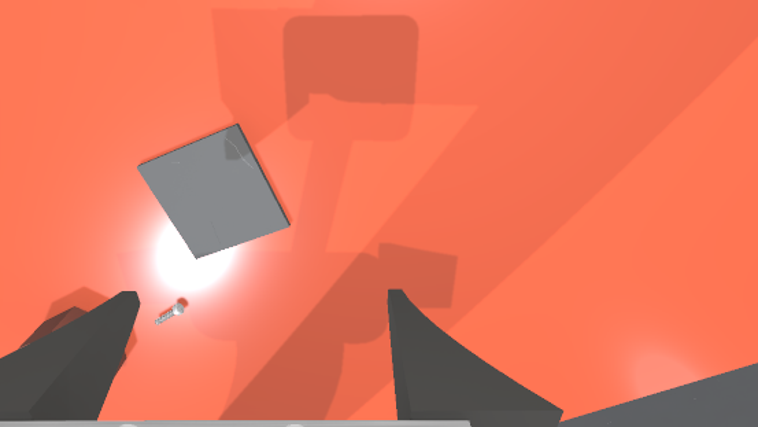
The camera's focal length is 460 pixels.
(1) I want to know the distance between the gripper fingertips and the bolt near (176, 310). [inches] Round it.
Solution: 3
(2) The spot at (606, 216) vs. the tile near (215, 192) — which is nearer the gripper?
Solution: tile near (215, 192)
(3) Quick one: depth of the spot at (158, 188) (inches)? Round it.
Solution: 7
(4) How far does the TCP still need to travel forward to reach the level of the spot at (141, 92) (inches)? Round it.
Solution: 2
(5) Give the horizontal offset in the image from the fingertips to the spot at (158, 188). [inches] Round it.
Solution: left: 2
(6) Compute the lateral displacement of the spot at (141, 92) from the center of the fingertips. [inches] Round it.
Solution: left: 2
